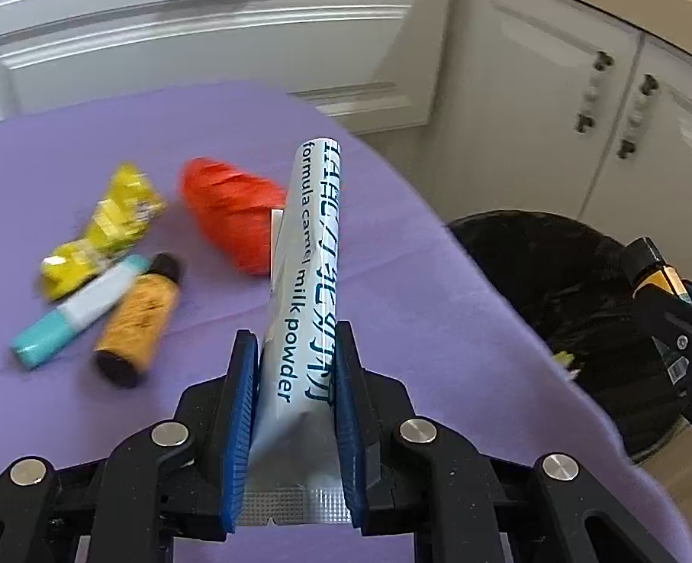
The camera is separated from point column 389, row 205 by 29 cm.
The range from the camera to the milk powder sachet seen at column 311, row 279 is 11 cm.
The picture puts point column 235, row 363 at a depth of 10 cm.
